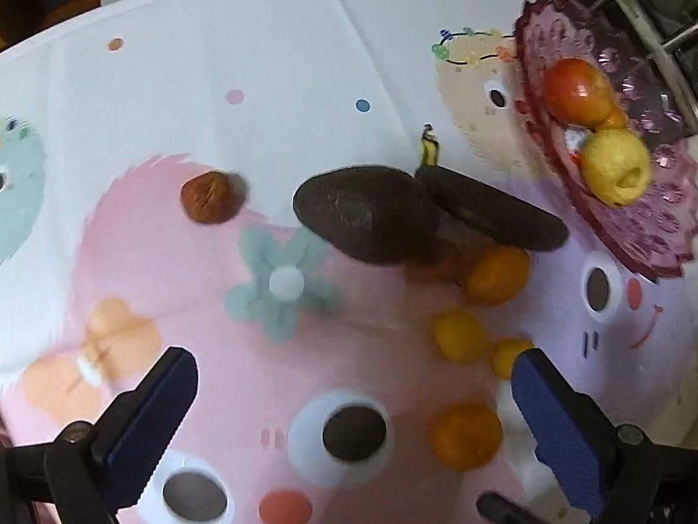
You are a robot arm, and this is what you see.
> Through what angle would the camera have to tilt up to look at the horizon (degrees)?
73°.
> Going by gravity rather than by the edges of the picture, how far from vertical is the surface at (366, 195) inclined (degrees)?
73°.
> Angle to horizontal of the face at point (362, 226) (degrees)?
35°.
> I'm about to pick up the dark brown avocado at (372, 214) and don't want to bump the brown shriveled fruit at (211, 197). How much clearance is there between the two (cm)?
3 cm.
